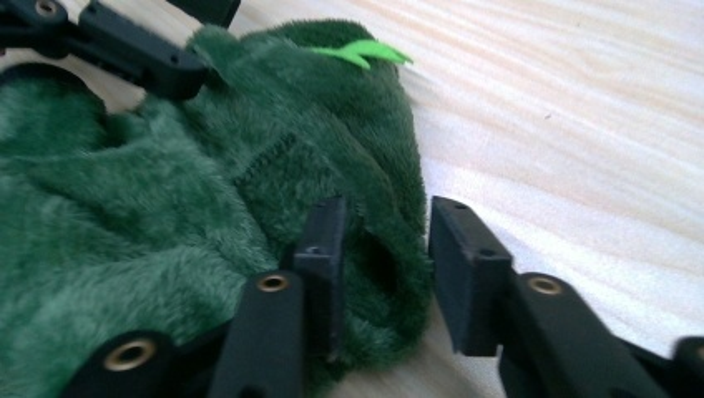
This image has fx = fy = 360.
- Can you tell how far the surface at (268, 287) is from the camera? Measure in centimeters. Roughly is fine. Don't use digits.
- Six centimetres.
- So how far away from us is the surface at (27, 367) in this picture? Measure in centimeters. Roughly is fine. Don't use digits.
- Seven centimetres.
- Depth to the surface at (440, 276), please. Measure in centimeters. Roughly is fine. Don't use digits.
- Eight centimetres.
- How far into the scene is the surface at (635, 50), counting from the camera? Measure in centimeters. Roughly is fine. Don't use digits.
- Fourteen centimetres.
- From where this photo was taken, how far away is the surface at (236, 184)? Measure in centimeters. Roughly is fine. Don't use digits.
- Ten centimetres.
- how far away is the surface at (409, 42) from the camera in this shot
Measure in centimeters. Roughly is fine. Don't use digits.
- Sixteen centimetres.
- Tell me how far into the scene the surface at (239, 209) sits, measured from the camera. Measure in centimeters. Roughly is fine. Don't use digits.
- Nine centimetres.
